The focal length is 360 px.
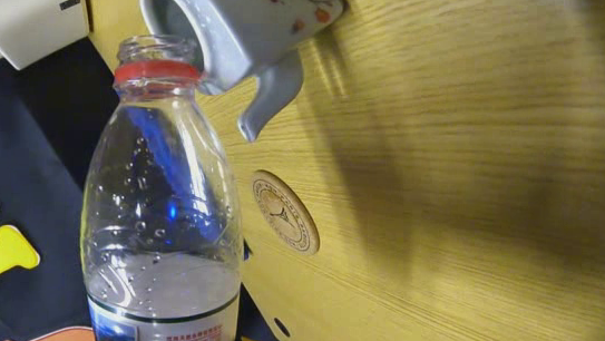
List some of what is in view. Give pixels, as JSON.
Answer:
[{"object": "round wooden coaster", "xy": [285, 196]}, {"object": "light wooden table", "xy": [461, 161]}]

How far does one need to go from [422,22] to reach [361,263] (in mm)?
189

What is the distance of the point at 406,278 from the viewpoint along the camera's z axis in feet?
0.695

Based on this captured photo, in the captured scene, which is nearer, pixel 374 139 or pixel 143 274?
pixel 143 274

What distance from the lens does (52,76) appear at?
0.483 metres

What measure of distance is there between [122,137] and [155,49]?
0.034 meters

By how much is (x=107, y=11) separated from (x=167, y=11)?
13.96 inches

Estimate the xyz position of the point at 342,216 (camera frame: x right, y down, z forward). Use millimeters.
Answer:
(28, 34, 238)

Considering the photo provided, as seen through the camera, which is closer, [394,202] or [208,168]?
[208,168]

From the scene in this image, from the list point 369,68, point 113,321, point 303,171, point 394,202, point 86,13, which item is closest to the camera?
point 113,321

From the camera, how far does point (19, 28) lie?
11.93 inches

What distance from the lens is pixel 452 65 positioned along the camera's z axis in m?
0.115

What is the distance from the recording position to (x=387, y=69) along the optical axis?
14.1cm

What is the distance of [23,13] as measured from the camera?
0.292 meters

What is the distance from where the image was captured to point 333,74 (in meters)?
0.167

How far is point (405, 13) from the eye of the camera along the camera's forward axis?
11.6cm

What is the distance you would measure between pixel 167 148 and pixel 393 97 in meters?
0.098

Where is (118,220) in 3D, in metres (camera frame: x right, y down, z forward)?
(-0.053, 0.016, 0.092)
